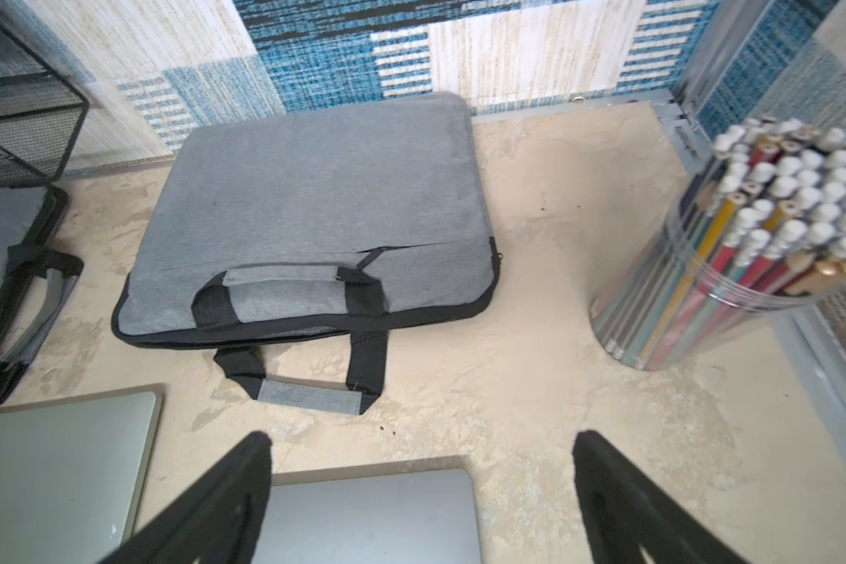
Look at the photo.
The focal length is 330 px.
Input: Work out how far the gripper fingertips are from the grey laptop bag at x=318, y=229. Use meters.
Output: About 0.311 m from the grey laptop bag at x=318, y=229.
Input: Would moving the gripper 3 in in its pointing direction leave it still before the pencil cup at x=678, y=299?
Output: Yes.
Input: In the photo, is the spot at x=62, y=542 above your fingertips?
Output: No.
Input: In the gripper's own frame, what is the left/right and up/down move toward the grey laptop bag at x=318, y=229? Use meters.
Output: To line the gripper up with the grey laptop bag at x=318, y=229 in its own frame, it should move 0.119 m left and 0.042 m down.
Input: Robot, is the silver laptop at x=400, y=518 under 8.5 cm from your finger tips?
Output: No.
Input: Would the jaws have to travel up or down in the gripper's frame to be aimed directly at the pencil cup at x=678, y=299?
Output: To aim directly at the pencil cup at x=678, y=299, the end effector must shift, in its own frame, down.
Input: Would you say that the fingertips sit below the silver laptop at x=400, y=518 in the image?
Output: No.
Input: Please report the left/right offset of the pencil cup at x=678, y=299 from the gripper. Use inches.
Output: It's 6.3 in right.
